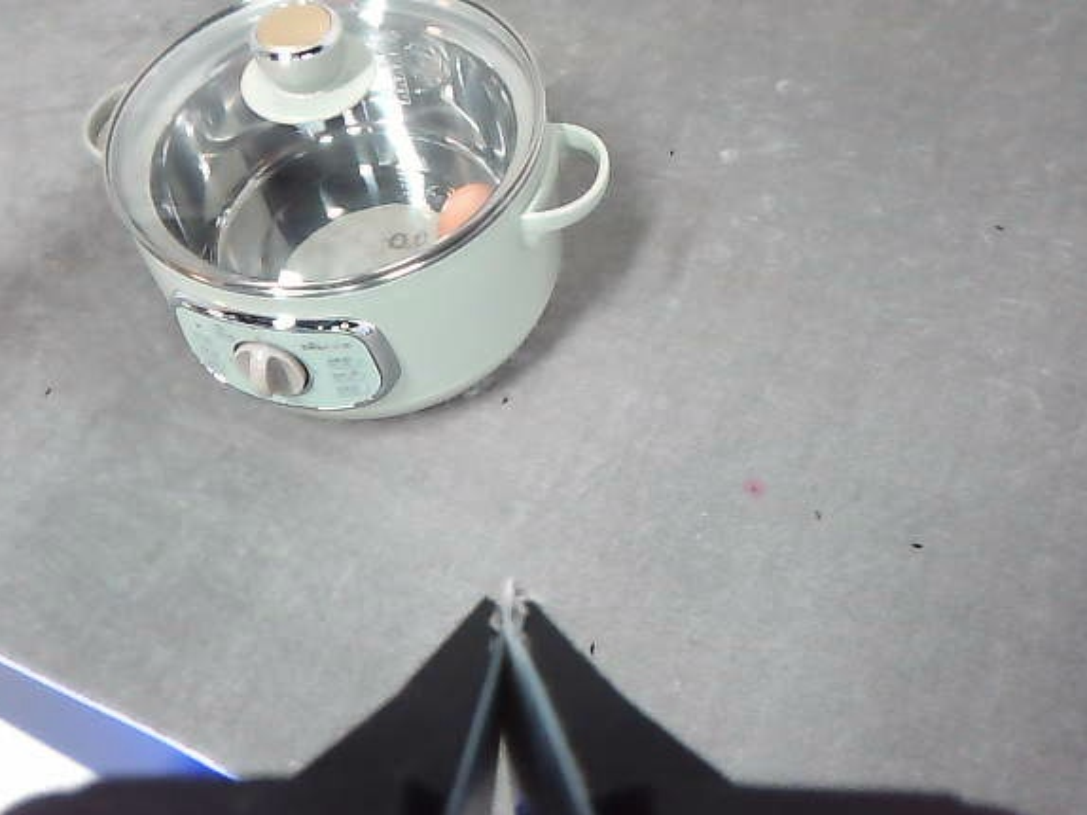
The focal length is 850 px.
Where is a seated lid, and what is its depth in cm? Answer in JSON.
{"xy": [326, 141], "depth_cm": 54.0}
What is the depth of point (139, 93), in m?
0.48
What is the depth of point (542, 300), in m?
0.51
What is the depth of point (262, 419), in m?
0.53
